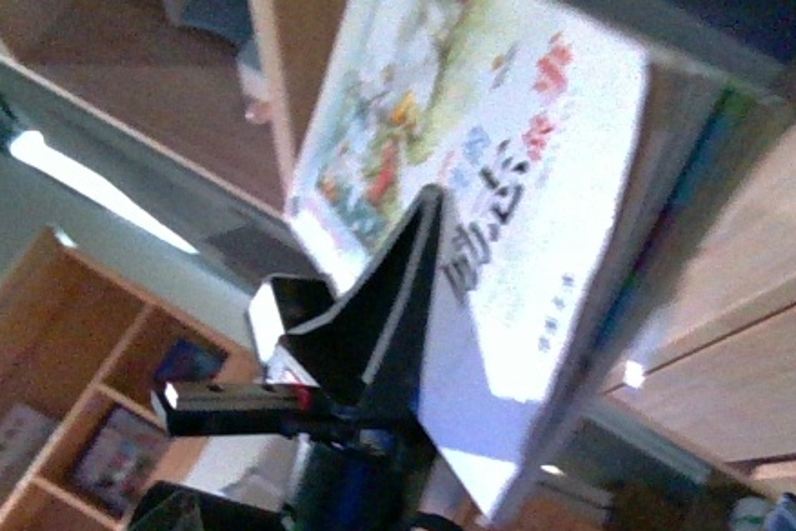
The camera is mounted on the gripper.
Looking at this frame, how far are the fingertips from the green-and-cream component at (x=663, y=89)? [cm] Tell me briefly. I can't see the green-and-cream component here.
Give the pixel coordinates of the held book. (x=477, y=188)
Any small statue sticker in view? No
